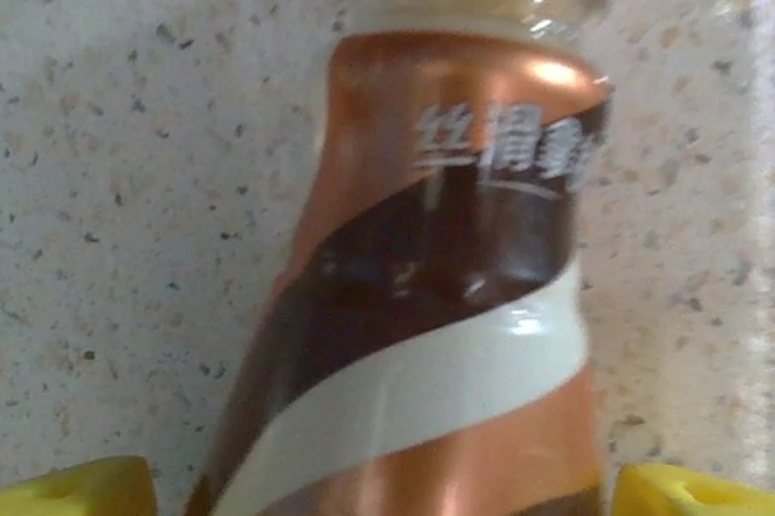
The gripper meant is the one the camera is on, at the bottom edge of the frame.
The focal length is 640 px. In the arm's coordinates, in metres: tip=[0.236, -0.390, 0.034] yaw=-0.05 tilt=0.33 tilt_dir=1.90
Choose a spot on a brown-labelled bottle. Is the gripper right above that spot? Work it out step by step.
Brown-labelled bottle: at (395, 500)
Where the gripper would land: (380, 495)
Gap right in the image ≈ 0.005 m
Gap up in the image ≈ 0.016 m
Image right, in the arm's axes = (cos(yaw), sin(yaw)) = (cos(-0.05), sin(-0.05)) = (0.999, -0.050)
Image up, in the arm's axes = (-sin(yaw), cos(yaw)) = (0.050, 0.999)
Move = gap right × image right + gap up × image up = 0.005 × (0.999, -0.050) + 0.016 × (0.050, 0.999) = (0.006, 0.016) m
Target = tip + move = (0.236, -0.390) + (0.006, 0.016) = (0.242, -0.374) m
Length of the move = √(0.006² + 0.016²) = 0.017 m
Lined up (within 0.02 m)? 0.017 < 0.02, so yes
